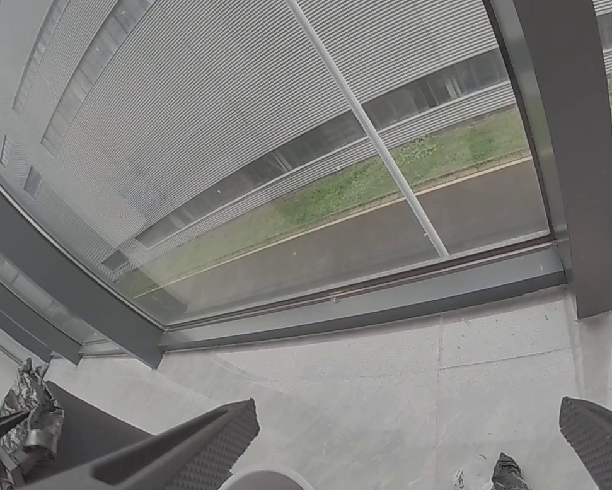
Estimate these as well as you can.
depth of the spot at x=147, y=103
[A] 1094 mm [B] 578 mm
B

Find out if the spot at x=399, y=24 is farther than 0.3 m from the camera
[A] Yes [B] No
A

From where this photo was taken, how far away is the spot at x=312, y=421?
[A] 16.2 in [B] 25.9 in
B

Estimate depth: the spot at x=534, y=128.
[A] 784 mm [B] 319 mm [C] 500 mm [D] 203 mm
B

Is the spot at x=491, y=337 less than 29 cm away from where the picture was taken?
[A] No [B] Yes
A

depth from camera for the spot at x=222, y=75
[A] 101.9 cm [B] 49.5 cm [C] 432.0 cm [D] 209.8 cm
B

